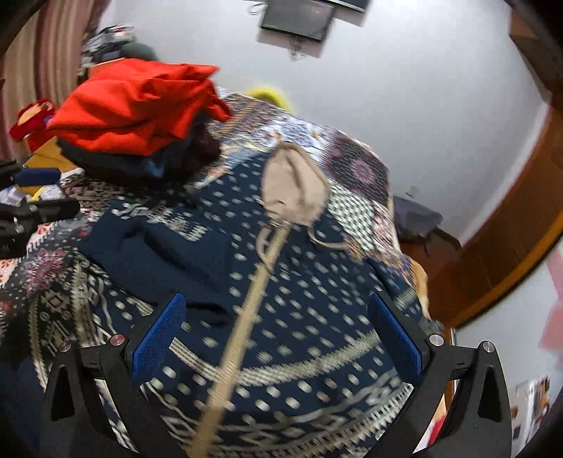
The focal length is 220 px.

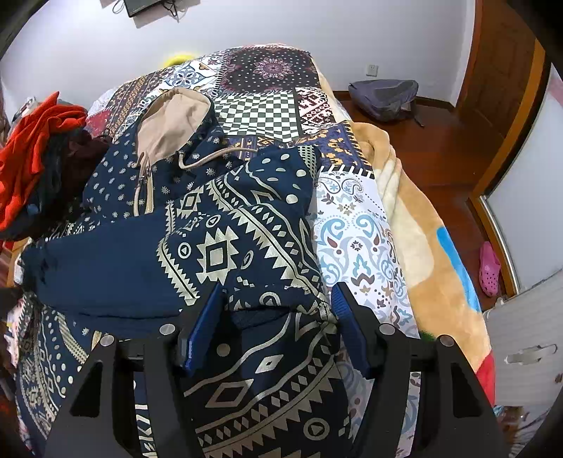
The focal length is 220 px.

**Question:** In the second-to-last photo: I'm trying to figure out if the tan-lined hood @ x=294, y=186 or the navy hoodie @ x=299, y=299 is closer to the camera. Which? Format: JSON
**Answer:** {"answer": "navy hoodie"}

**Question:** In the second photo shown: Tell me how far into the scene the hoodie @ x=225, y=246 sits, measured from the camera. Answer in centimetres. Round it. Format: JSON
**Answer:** {"answer_cm": 12}

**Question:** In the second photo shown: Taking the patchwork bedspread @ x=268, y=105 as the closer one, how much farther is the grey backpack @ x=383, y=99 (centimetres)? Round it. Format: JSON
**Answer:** {"answer_cm": 57}

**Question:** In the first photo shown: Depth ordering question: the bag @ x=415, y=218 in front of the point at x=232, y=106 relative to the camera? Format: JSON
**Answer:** {"answer": false}

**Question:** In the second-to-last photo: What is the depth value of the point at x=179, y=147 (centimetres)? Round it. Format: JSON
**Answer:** {"answer_cm": 28}

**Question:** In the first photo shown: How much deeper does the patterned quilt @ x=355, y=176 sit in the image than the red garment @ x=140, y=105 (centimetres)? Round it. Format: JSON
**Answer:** {"answer_cm": 43}

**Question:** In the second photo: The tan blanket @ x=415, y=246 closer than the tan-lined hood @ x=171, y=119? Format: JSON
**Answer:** {"answer": true}

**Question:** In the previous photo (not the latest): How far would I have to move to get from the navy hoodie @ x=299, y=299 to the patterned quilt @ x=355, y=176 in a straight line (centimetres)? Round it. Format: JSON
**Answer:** {"answer_cm": 48}

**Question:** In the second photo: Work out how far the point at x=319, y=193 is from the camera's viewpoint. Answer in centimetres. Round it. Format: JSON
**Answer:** {"answer_cm": 17}

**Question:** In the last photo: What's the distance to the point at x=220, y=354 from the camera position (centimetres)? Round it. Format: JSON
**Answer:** {"answer_cm": 10}

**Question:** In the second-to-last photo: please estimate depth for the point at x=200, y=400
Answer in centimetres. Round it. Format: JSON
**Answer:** {"answer_cm": 13}

